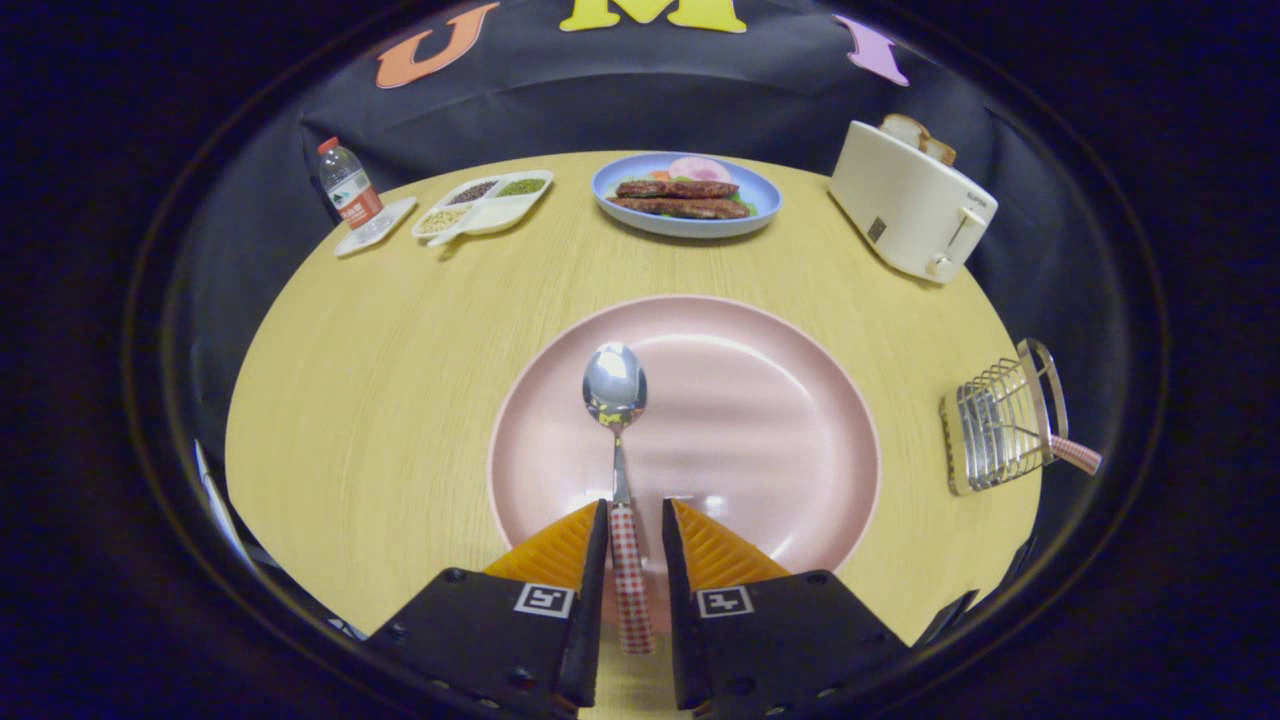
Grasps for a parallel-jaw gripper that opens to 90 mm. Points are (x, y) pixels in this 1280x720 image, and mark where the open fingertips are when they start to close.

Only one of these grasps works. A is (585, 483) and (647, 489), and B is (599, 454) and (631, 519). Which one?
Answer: A

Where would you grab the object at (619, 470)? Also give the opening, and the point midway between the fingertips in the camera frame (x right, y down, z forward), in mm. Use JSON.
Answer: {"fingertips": [[567, 481], [666, 488]], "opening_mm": 50, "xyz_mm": [-16, 67, 151]}

